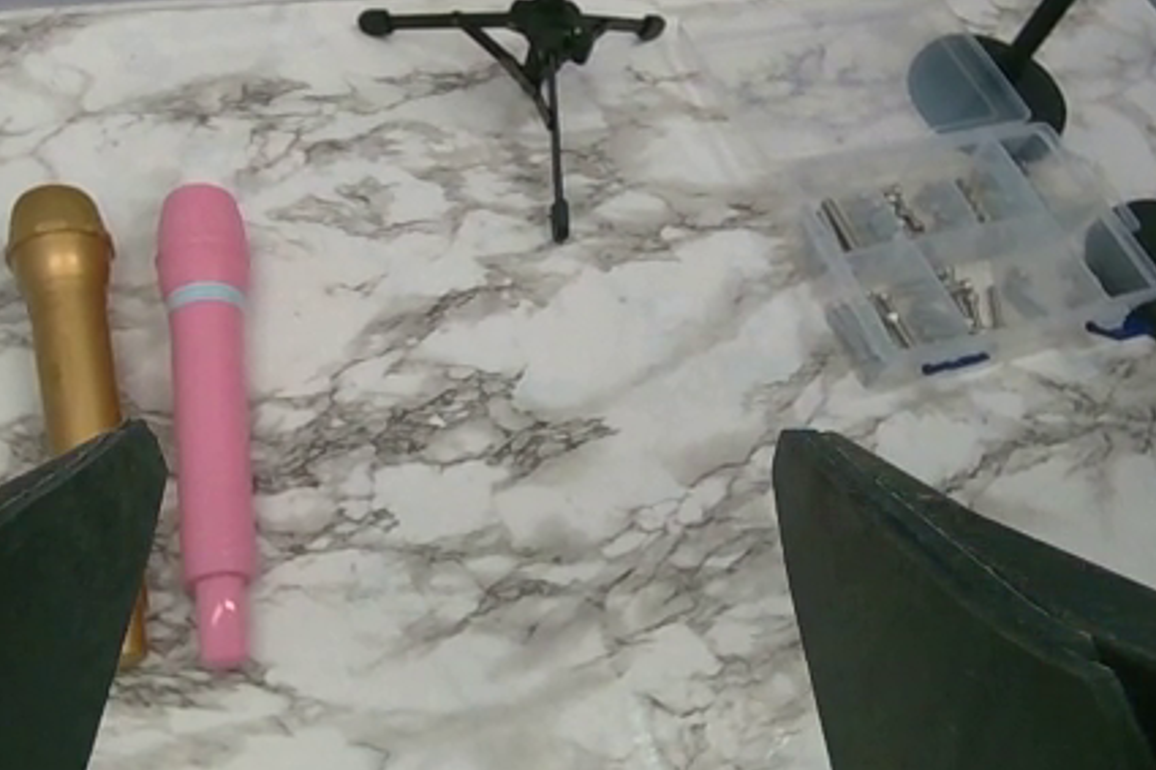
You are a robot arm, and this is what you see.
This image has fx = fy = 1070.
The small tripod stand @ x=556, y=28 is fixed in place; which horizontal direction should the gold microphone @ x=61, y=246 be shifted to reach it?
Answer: right
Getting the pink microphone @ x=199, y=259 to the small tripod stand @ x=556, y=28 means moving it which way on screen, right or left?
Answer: right
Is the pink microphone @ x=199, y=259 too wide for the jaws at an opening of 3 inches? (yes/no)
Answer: no
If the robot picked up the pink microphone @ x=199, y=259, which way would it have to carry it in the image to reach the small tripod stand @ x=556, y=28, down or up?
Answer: up
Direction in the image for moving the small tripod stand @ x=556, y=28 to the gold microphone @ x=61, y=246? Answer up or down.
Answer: down
